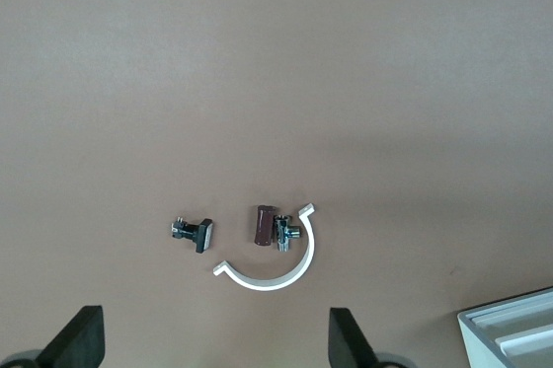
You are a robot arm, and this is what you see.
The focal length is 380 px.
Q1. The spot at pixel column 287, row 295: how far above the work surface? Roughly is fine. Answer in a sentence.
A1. It's 0 centimeters up.

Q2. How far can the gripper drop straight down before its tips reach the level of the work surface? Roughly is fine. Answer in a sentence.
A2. The tips are 46 centimeters up.

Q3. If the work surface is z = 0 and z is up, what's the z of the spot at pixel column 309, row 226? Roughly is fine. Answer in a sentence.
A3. Its height is 2 centimeters.

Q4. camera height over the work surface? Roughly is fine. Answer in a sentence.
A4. It's 61 centimeters up.

